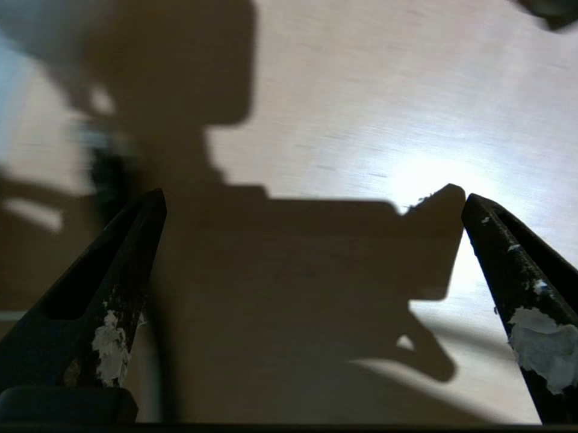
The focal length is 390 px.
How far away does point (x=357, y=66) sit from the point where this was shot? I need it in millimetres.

131

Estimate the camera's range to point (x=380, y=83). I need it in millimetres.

131

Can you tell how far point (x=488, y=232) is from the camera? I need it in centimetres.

10.4

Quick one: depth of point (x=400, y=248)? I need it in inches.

5.5

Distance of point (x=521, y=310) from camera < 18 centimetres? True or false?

true

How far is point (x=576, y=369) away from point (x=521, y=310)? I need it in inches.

0.7

